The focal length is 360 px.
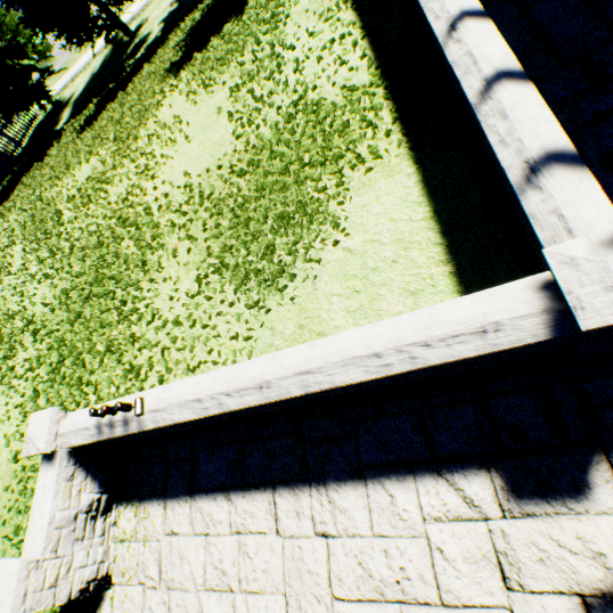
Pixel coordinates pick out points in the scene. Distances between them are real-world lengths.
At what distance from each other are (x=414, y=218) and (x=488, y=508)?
2395mm

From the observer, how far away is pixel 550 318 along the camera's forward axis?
1.96m

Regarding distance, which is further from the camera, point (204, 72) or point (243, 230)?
point (204, 72)

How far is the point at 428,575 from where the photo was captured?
101 inches

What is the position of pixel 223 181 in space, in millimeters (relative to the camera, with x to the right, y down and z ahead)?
(-1254, -1888, 5321)

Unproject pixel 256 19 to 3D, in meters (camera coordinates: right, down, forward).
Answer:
(-1.03, -5.89, 7.13)

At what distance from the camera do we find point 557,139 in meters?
2.23

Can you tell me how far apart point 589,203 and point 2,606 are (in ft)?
17.4

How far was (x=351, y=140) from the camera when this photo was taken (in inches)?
166

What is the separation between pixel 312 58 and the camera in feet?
17.8

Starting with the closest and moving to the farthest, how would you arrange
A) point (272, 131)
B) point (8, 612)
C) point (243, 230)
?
point (8, 612), point (243, 230), point (272, 131)

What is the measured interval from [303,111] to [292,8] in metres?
3.41

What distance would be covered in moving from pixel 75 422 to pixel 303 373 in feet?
9.01

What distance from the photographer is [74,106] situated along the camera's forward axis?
15588 mm

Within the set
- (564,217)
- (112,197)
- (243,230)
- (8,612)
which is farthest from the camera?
(112,197)

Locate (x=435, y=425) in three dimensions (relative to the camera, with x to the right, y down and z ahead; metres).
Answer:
(0.95, 0.88, 2.83)

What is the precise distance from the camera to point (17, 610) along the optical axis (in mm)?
3150

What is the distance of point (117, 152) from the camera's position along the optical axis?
828cm

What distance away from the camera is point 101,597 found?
3906mm

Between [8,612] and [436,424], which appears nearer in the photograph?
[436,424]

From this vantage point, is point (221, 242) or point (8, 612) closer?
point (8, 612)

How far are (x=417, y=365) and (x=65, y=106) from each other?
2127 cm

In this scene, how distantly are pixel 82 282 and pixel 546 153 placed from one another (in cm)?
711
